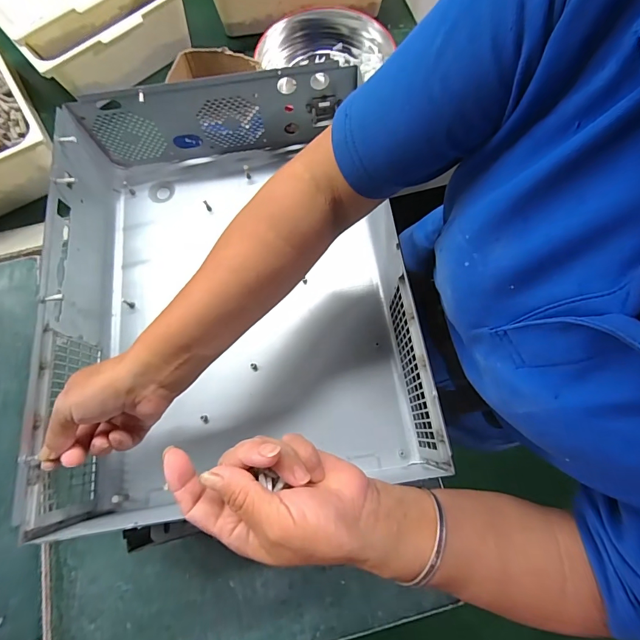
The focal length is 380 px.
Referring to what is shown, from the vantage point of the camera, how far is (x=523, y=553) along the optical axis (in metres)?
0.258

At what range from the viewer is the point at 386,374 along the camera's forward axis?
406mm

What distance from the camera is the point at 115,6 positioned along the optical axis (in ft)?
2.050

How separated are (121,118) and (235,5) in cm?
39.5

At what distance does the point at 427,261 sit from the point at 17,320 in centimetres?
59.1

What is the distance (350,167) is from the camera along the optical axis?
248mm

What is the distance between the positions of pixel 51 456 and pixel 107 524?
7.0cm

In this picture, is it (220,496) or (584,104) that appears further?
(220,496)

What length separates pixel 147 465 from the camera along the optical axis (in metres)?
0.393

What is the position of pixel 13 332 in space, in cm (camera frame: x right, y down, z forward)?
(-44.9, 1.7, 56.1)

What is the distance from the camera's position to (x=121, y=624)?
47.2 centimetres

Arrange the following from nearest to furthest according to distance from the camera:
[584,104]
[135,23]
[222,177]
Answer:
[584,104] < [222,177] < [135,23]

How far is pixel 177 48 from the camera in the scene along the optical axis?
0.675 m

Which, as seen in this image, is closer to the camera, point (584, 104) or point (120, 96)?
point (584, 104)

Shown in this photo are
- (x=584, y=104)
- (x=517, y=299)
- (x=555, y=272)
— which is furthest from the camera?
(x=517, y=299)

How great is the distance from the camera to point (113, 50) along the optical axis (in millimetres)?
596

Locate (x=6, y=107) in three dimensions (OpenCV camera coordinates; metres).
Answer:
(-0.518, -0.353, 0.612)

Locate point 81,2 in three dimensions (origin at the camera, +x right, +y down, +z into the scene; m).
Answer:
(-0.440, -0.588, 0.672)

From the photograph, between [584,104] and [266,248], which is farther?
[266,248]

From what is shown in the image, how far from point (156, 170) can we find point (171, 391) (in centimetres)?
33.7

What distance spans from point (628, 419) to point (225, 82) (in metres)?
0.450

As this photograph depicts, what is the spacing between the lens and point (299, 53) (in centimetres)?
68.0

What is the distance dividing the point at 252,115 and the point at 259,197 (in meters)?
0.236
